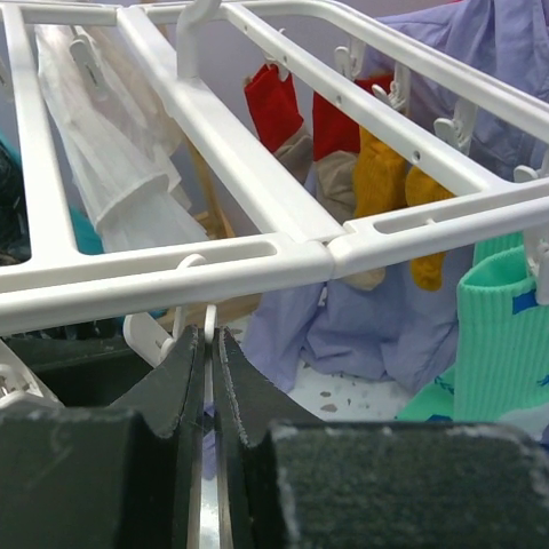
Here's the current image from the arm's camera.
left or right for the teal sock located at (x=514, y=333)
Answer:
Right
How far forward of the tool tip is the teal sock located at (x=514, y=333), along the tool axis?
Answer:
0.060 meters
